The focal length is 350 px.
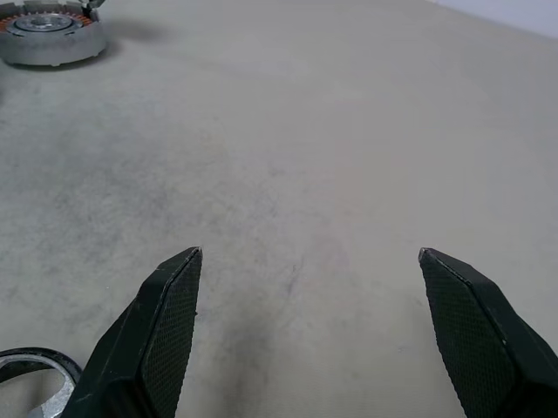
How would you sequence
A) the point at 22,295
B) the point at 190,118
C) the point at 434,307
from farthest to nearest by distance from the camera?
the point at 190,118
the point at 22,295
the point at 434,307

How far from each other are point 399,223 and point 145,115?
18.0cm

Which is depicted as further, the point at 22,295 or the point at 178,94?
the point at 178,94

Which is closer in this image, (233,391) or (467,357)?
(467,357)

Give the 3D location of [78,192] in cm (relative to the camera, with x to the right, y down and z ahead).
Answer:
(-10.0, -0.8, 17.4)

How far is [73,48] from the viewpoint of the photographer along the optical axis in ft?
0.88

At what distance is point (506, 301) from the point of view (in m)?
0.07

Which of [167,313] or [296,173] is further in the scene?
[296,173]

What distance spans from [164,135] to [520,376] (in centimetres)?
21.1

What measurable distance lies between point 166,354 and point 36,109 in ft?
0.76

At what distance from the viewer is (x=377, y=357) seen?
0.403 ft

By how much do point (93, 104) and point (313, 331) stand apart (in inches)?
8.49

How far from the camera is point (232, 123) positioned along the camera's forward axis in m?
0.24

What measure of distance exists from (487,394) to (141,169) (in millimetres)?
181

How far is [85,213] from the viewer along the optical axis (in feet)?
0.54

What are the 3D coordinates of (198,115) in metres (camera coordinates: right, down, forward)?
(-0.053, -0.066, 0.242)

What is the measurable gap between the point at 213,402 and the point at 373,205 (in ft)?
0.41

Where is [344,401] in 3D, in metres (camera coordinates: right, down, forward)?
(0.023, 0.064, 0.112)

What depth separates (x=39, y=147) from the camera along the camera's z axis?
0.20m

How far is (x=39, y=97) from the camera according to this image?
0.793 feet

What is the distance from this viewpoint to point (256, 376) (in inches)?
4.57

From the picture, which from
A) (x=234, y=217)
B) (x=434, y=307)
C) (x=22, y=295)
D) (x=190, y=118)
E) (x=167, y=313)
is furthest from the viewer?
(x=190, y=118)

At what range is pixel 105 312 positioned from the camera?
0.417 feet
